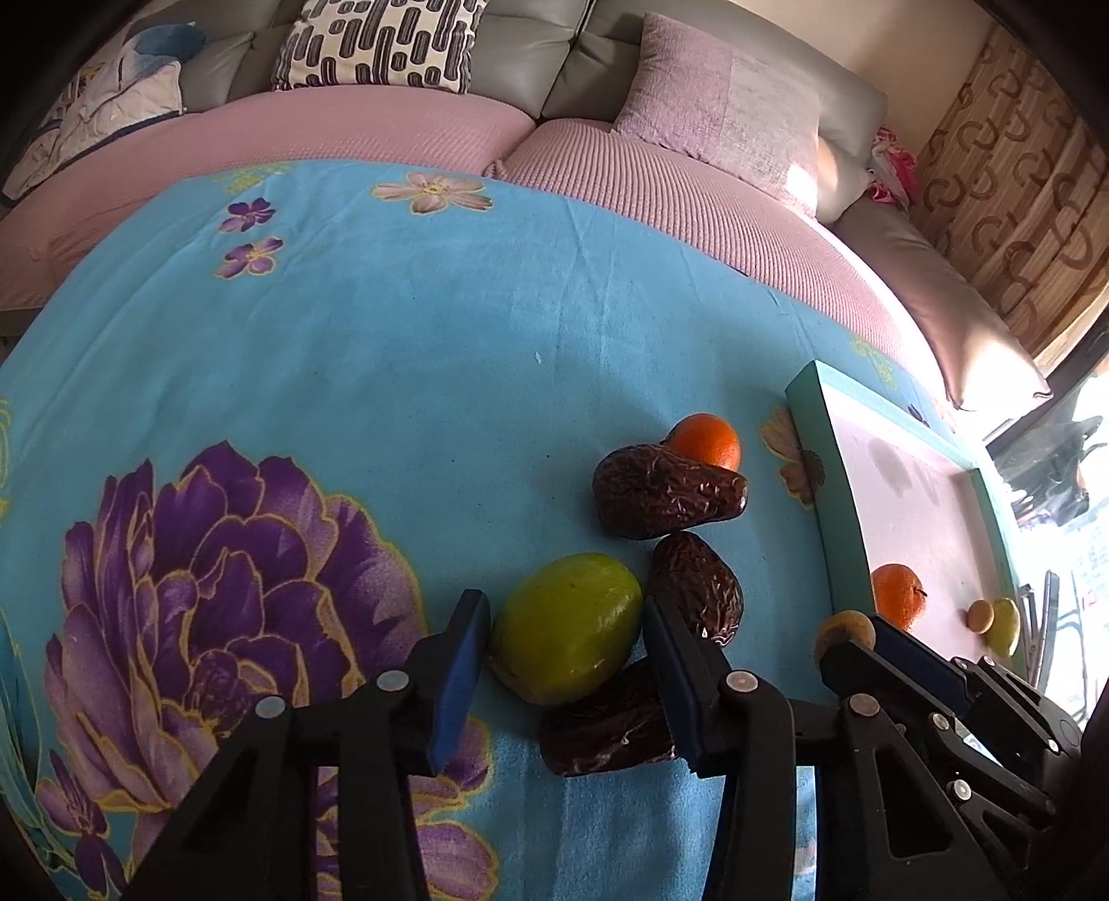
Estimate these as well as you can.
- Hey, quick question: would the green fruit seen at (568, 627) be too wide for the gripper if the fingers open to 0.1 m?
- No
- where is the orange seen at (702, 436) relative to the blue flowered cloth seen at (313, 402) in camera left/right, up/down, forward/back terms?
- Right by 0.153 m, down by 0.013 m, forward by 0.017 m
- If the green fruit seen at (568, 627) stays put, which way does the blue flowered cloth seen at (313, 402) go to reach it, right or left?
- Right
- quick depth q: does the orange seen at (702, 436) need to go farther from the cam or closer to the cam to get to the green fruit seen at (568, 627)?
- Closer
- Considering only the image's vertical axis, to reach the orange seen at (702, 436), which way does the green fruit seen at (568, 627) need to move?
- Up
